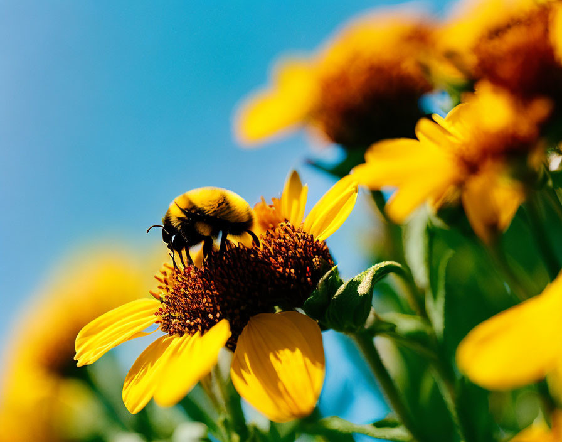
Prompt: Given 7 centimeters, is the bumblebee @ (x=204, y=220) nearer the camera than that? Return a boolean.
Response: false

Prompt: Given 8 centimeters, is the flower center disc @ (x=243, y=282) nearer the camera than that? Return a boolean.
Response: false

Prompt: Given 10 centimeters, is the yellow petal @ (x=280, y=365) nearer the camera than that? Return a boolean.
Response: false

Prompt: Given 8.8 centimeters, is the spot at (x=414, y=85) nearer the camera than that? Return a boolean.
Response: false

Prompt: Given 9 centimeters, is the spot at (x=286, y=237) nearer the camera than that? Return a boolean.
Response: false

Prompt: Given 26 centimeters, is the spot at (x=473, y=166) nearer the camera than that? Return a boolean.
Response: true

